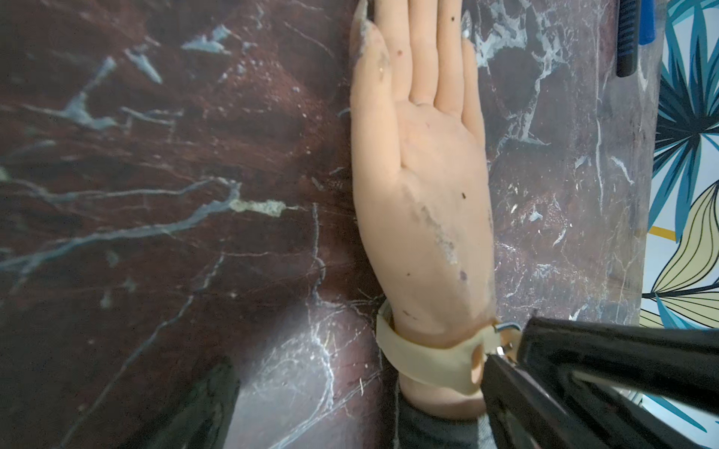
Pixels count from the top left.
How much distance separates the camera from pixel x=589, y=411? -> 0.083 m
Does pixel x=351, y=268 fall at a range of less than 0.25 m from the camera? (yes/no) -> yes
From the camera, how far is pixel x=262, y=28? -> 0.097 m
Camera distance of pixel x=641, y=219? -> 0.442 m
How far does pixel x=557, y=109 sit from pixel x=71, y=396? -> 0.353 m
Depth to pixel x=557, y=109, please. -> 0.238 m
